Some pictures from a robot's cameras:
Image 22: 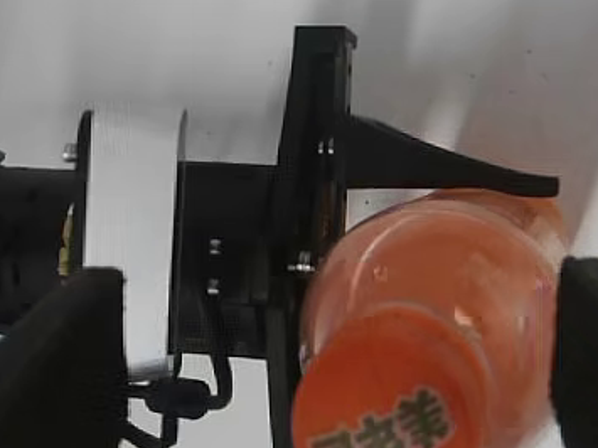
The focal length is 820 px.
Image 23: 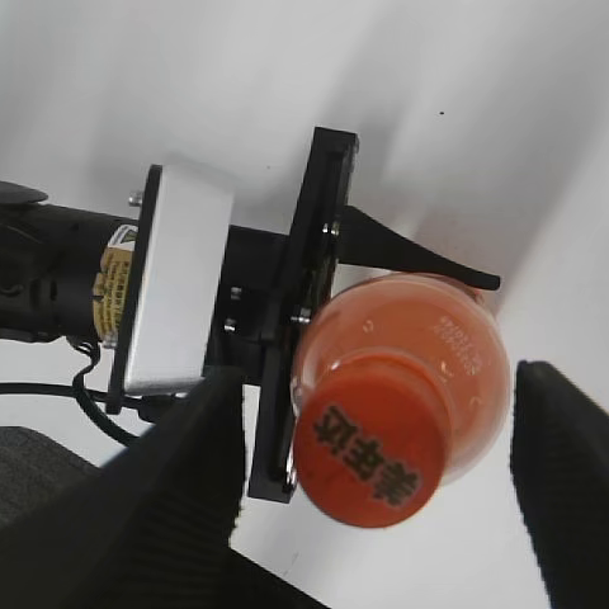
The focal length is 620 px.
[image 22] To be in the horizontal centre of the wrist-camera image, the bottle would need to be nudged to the left.
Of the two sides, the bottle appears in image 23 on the right.
